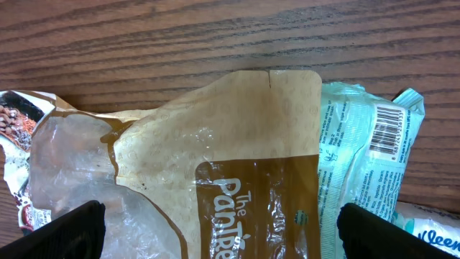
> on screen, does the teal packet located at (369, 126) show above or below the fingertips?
above
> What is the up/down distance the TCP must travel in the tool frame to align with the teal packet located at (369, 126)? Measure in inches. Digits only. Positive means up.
+0.9
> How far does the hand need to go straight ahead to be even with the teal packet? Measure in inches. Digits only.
1.5
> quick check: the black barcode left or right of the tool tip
right
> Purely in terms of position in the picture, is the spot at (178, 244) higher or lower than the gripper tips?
lower
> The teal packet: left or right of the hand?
right
